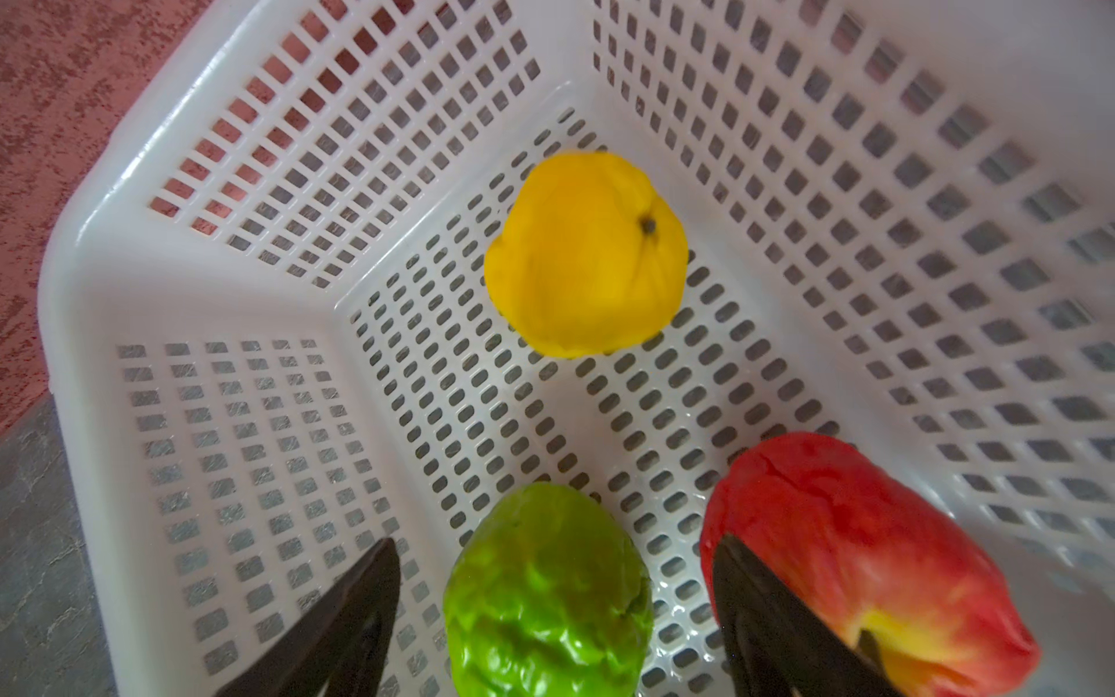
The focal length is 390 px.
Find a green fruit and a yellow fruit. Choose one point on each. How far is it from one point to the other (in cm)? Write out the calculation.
Green fruit: pixel (547, 591), depth ≈ 11.6 cm
Yellow fruit: pixel (613, 243), depth ≈ 13.4 cm
Difference across the image ≈ 10.3 cm
Depth difference = 13.4 - 11.6 = 1.8 cm
Distance = sqrt(difference across the image^2 + depth difference^2) = sqrt(10.3^2 + 1.8^2) = 10.5 cm
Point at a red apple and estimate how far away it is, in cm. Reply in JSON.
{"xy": [877, 560], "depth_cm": 9.0}
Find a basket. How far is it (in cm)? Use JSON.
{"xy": [304, 395], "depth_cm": 19.5}
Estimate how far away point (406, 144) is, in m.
0.19
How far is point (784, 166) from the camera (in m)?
0.13
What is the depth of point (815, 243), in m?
0.13
